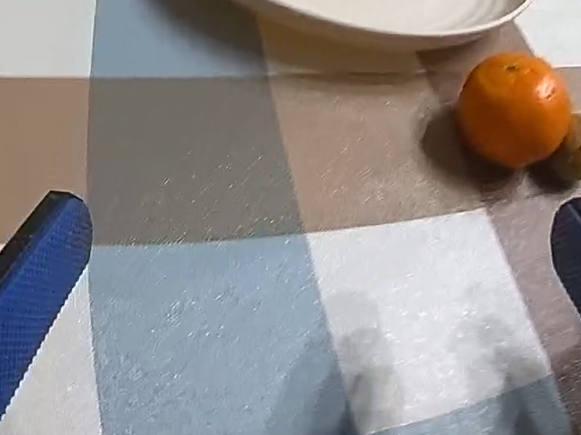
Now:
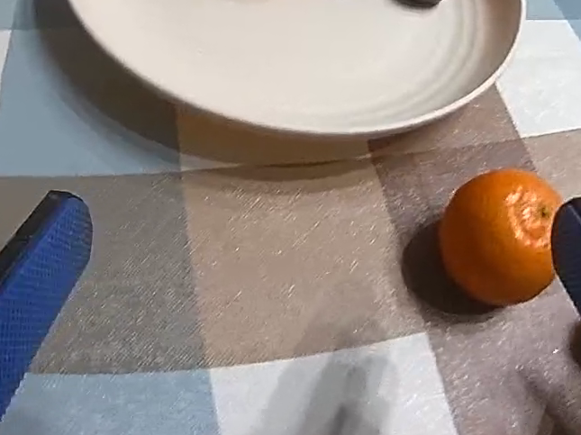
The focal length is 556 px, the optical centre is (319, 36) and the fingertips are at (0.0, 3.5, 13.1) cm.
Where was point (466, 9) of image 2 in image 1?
out of view
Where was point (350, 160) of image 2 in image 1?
[408, 73]
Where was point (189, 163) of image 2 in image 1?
[275, 68]
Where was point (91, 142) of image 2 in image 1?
[185, 52]
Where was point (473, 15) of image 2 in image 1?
out of view
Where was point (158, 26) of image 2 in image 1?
out of view
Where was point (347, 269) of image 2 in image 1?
[403, 156]
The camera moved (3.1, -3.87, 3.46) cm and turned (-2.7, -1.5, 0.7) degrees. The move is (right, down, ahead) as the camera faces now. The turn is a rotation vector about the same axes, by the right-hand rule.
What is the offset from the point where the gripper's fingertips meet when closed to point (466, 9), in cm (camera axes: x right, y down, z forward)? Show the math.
Same point in image 1: out of view, so can't triangulate
Estimated depth ≈ 24.9 cm
Right of the camera = (x − centre x) × depth / focal length = (466 − 319) × 24.9 / 556 = 6.6 cm
Down from the camera = (y − centre y) × depth / focal length = (9 − 36) × 24.9 / 556 = -1.2 cm
From the fingertips = (right, down, depth) − fingertips = (6.6, -1.2, 24.9) − (0.0, 3.5, 13.1) = (6.6, -4.7, 11.8) cm
Between the fingers? no
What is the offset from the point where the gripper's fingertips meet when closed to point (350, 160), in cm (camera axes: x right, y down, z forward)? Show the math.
Same point in image 1: (408, 73)
Lens distortion: small
With the camera's turn undone = (408, 73) rotated by (2.7, 1.5, -0.7) degrees = (423, 46)
Disparity in y = 46 − 160 = -114 px
Pixels from centre = 46 − 36 = 10 px
Depth = (focal length × move down − pixels from centre × move ahead) / disparity = (556 × (-3.87) − 10 × 3.46) / (-114) = (-2151.72 − 34.6) / (-114) = -2186.32 / (-114) = 19.2 cm
Right of the camera = (x − centre x) × depth / focal length = (350 − 319) × 19.2 / 556 = 1.1 cm
Down from the camera = (y − centre y) × depth / focal length = (160 − 36) × 19.2 / 556 = 4.3 cm
From the fingertips = (right, down, depth) − fingertips = (1.1, 4.3, 19.2) − (0.0, 3.5, 13.1) = (1.1, 0.8, 6.1) cm
Between the fingers? no
